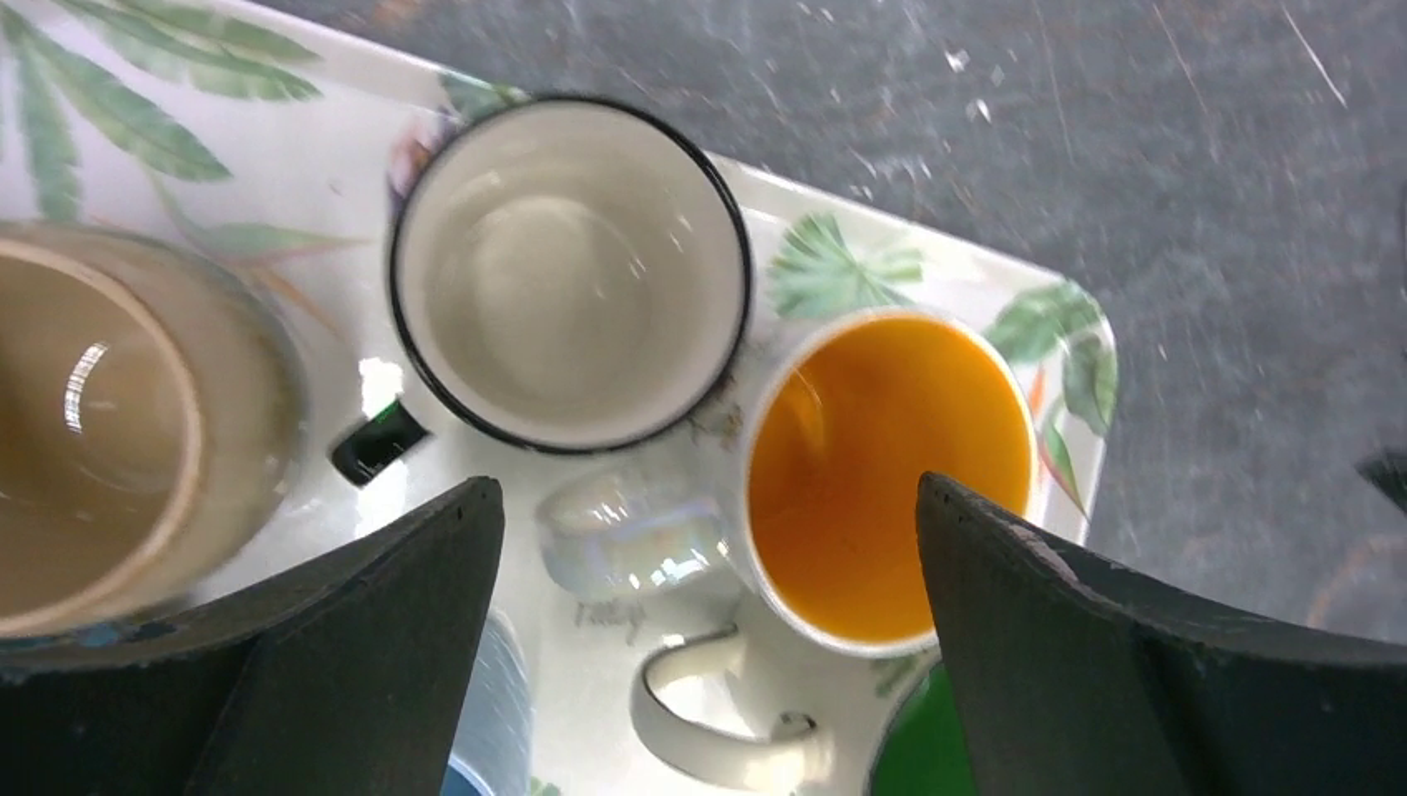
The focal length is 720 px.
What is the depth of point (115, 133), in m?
0.224
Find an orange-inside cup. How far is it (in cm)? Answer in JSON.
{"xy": [888, 473], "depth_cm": 24.5}
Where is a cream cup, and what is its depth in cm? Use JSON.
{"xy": [569, 274], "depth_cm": 26.7}
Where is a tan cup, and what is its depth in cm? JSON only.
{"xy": [100, 431], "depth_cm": 22.3}
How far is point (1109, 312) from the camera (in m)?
0.355
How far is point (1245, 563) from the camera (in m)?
0.397
